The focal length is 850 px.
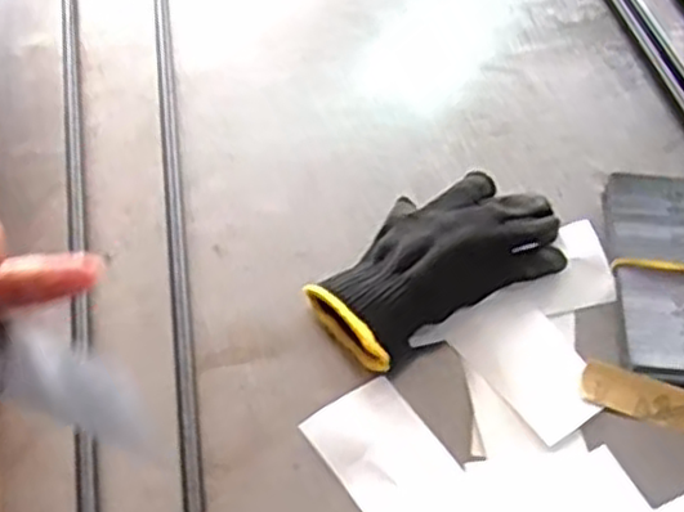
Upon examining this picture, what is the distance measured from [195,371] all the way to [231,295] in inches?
2.61

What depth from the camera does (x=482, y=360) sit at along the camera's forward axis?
57.4 centimetres

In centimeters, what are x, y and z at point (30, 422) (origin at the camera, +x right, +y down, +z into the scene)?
(-20.3, 10.9, 55.7)

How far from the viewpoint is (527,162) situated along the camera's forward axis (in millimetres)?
683

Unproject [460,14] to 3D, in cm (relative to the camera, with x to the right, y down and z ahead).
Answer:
(10.8, -21.9, 77.1)

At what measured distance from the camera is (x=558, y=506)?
51.6 cm

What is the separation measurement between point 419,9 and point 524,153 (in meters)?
0.184

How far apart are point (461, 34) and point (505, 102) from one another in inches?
3.31

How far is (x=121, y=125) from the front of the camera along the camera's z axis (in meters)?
0.705

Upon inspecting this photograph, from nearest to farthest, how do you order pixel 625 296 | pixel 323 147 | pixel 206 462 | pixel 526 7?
pixel 206 462, pixel 625 296, pixel 323 147, pixel 526 7

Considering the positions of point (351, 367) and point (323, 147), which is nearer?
point (351, 367)

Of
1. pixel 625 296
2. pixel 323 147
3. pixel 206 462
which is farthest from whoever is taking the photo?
pixel 323 147

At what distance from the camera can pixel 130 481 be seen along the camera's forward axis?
533 millimetres

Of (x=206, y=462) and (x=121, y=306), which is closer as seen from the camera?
(x=206, y=462)

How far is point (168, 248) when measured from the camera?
2.074ft

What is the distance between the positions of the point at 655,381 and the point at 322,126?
32.1 cm

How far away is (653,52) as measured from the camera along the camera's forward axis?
2.457 ft

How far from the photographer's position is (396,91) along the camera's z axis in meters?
0.713

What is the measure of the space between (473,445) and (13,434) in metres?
0.297

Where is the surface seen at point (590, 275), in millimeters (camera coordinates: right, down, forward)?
(180, 15, 614)

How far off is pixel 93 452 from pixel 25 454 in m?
0.050

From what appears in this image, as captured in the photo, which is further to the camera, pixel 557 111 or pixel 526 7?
pixel 526 7

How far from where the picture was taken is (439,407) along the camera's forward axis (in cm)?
56.4
